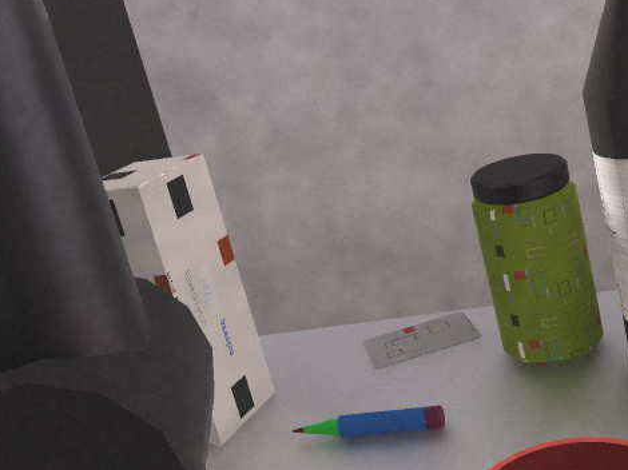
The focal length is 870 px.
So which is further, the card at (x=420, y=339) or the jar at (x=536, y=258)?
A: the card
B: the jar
A
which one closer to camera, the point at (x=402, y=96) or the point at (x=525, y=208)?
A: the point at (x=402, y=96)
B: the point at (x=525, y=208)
B
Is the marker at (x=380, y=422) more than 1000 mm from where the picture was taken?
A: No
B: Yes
A
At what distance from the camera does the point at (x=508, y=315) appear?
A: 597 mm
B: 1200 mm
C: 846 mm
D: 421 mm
A
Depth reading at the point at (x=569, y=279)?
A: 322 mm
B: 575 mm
B
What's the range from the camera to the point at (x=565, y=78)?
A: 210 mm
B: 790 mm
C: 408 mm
B
